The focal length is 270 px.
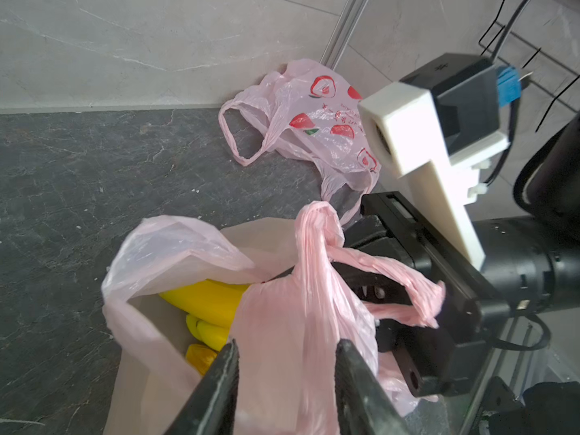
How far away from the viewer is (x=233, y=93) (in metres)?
0.669

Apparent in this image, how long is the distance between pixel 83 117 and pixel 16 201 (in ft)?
0.597

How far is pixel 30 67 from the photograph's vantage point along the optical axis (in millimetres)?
404

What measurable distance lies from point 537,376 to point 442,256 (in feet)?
1.989

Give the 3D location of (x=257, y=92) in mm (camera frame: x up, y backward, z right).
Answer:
(267, -609, -73)

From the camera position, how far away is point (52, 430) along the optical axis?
0.242 metres

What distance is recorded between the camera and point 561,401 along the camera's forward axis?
0.328 metres

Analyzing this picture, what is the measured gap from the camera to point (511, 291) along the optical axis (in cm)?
14.7

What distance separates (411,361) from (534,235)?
0.321ft

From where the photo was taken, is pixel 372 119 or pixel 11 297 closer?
pixel 372 119

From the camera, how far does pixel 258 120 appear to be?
0.588 metres

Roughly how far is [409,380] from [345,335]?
0.224ft

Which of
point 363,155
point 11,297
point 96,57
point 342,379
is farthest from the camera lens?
point 363,155

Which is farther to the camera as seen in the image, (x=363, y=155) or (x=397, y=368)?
(x=363, y=155)

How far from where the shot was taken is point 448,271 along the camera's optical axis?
0.129 metres

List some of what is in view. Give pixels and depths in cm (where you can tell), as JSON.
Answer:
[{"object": "twisted bag handle", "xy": [383, 268], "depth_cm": 12.1}, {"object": "yellow banana", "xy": [211, 300]}]

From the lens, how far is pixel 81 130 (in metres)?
0.433

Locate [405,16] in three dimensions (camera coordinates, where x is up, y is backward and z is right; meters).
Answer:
(0.445, -0.625, 0.273)
